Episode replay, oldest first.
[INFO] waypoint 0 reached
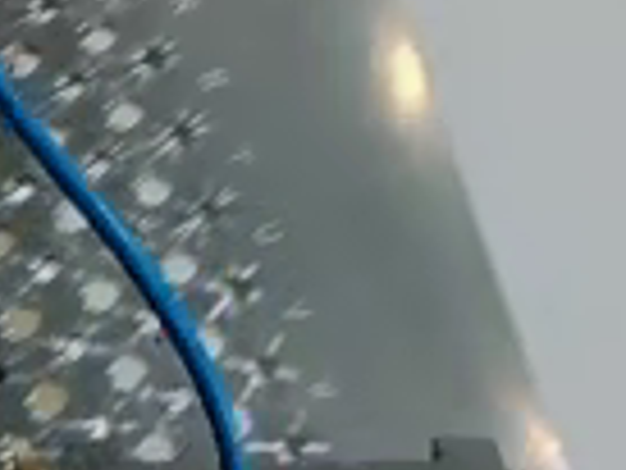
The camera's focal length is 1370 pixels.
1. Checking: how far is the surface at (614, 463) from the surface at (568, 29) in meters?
0.109 m.
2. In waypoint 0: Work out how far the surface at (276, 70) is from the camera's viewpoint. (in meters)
0.340 m.
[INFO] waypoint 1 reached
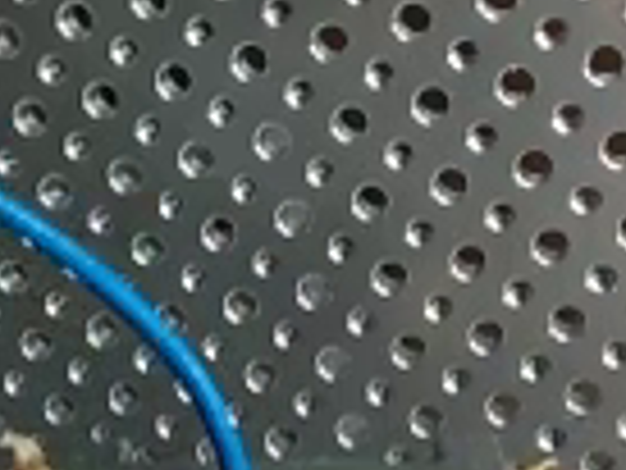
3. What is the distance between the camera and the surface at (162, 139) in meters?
0.344 m.
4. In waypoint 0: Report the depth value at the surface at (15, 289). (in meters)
0.323 m.
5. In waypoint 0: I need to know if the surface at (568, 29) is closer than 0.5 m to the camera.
Yes.
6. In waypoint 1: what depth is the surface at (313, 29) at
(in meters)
0.329 m.
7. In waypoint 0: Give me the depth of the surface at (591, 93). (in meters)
0.351 m.
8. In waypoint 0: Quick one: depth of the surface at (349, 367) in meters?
0.329 m.
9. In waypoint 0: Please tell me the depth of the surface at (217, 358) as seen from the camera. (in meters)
0.326 m.
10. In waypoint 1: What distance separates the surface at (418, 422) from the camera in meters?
0.358 m.
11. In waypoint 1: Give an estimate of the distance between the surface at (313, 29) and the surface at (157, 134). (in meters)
0.048 m.
